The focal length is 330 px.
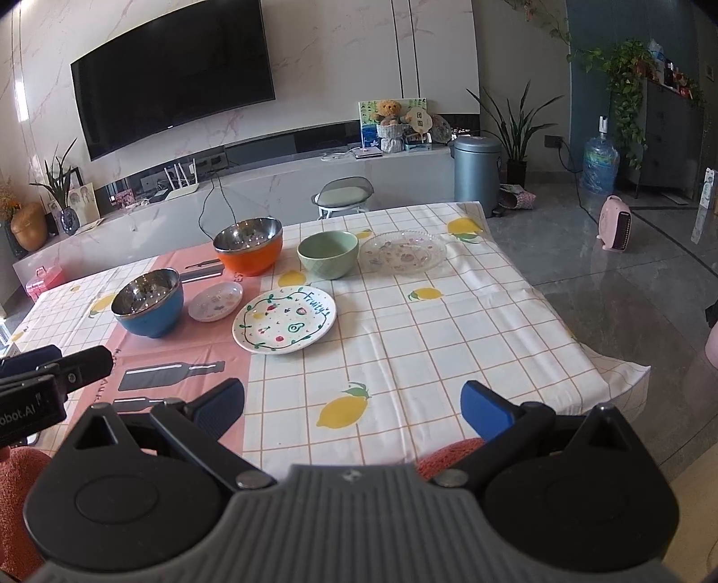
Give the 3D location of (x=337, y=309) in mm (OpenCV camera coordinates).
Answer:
(-21, 9, 464)

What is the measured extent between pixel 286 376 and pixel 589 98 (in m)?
2.510

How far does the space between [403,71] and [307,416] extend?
181.7 cm

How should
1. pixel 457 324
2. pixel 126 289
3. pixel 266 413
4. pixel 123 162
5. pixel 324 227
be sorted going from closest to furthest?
pixel 266 413
pixel 457 324
pixel 126 289
pixel 324 227
pixel 123 162

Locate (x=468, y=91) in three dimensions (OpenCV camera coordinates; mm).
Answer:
(655, -1206, 1568)

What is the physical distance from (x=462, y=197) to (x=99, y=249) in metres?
2.089

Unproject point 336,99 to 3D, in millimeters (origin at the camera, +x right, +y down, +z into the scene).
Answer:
(-90, -1080, 1563)

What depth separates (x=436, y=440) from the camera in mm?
288

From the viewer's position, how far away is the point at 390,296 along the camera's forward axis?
47.4 cm

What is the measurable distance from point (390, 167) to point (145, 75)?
143.6 cm

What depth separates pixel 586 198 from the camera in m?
1.676

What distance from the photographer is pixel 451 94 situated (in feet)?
5.188

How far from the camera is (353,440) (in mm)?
299

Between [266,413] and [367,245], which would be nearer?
[266,413]

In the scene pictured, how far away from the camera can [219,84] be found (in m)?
1.350

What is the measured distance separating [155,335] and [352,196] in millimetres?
1097

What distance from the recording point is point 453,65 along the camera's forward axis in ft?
4.836

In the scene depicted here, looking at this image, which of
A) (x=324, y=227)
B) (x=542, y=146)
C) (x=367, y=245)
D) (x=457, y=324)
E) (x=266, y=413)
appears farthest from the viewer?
(x=542, y=146)

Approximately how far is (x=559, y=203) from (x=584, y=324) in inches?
42.74

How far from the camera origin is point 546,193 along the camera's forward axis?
1747 mm

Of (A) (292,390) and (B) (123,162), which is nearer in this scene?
(A) (292,390)

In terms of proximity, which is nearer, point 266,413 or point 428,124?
point 266,413

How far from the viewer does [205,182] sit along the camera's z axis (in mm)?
1642
